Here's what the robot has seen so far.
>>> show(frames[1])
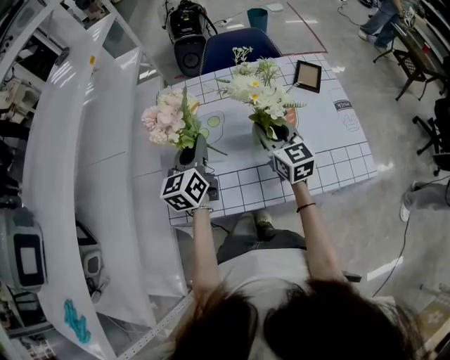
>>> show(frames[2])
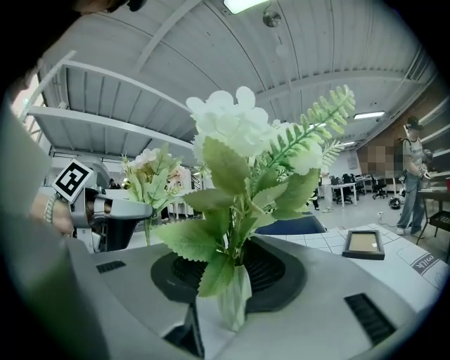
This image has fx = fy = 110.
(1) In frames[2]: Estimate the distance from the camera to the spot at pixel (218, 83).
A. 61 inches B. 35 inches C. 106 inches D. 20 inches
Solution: A
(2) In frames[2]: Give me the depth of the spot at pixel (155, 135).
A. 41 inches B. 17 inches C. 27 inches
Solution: C
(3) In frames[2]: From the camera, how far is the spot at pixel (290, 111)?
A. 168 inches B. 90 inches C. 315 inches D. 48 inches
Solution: B
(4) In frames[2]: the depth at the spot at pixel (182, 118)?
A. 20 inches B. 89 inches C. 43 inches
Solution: C
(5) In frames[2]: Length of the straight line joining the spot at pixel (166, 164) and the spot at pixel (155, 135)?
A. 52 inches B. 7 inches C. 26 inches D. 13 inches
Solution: C
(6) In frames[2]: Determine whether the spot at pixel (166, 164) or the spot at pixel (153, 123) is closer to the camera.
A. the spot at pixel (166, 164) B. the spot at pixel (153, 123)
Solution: A
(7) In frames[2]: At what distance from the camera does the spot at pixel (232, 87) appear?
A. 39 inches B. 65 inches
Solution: B
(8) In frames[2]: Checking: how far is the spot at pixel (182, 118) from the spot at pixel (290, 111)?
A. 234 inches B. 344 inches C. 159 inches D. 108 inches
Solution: D
